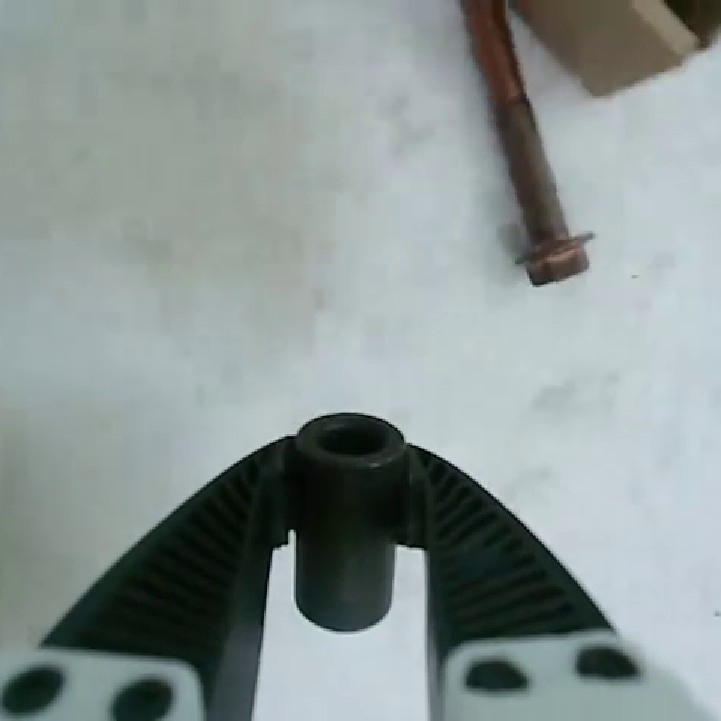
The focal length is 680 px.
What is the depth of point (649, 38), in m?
0.14
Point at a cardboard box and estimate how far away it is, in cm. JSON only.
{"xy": [619, 36], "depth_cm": 14.5}
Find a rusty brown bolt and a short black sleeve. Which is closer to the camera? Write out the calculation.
Rusty brown bolt: pixel (521, 150), depth ≈ 17.4 cm
Short black sleeve: pixel (346, 556), depth ≈ 12.0 cm
Compare the depths: 12.0 < 17.4
Closer: short black sleeve
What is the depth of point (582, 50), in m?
0.16
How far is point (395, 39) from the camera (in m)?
0.17
